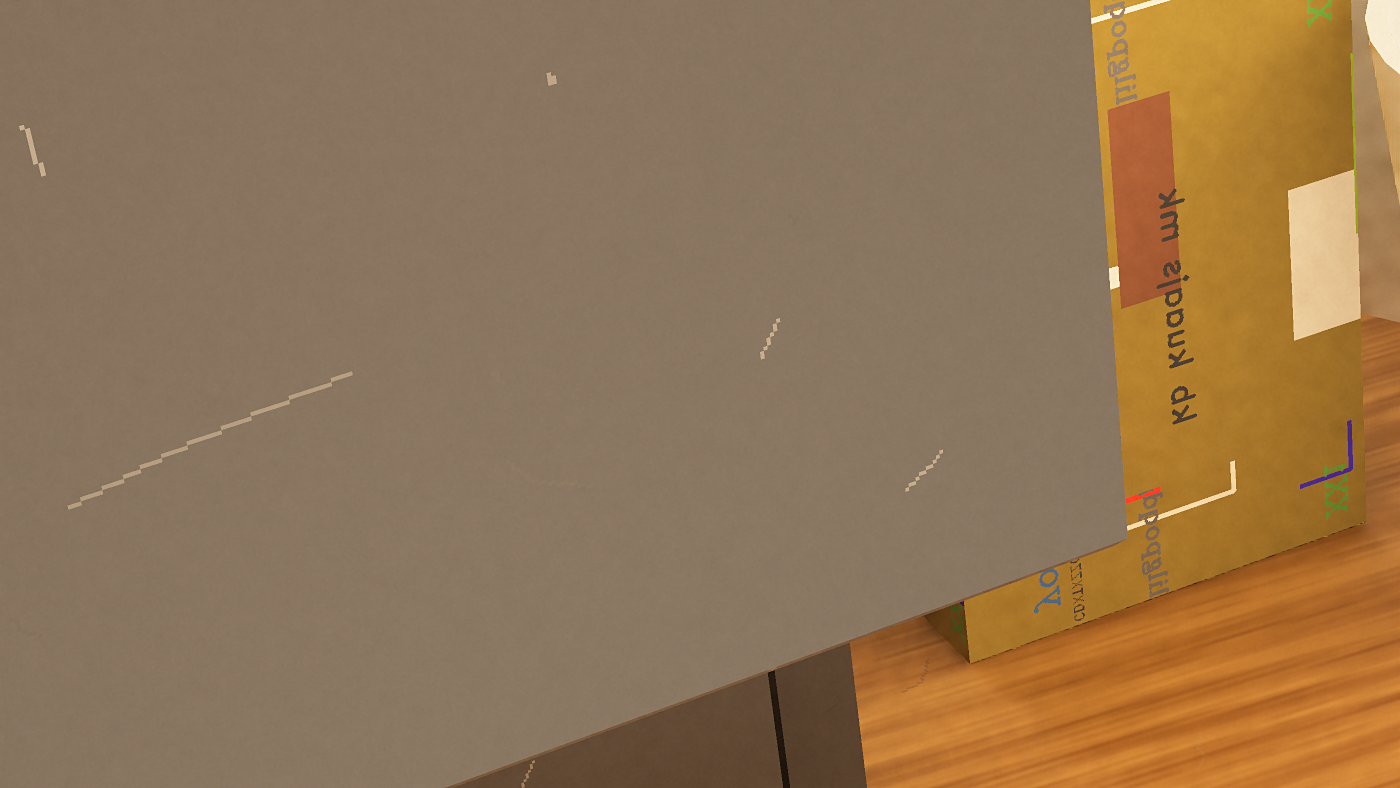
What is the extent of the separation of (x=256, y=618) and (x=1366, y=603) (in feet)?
0.879

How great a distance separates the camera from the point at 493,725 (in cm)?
29.5

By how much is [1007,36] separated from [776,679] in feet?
0.561

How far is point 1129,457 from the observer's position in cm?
50.4

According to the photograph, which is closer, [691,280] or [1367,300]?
[691,280]

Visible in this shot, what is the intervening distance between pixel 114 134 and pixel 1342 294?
0.941 feet

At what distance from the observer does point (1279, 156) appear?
1.614ft

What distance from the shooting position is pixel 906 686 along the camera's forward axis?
0.506m

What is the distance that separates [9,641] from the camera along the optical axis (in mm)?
271

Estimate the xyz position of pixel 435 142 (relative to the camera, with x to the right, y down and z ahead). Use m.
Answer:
(-0.021, -0.020, 0.269)

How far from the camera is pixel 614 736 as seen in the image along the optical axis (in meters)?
0.422

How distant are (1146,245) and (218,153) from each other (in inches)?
9.79

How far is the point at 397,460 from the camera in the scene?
11.02 inches

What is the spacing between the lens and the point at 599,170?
277 millimetres

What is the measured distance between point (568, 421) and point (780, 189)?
0.026m

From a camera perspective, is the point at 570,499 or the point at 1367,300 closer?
the point at 570,499

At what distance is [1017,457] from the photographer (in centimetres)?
30.7

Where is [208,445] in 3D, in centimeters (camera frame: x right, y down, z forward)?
(-3.9, 0.4, 27.2)

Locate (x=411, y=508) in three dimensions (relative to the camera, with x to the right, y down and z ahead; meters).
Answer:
(-0.024, 0.010, 0.282)

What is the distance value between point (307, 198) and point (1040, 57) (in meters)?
0.066
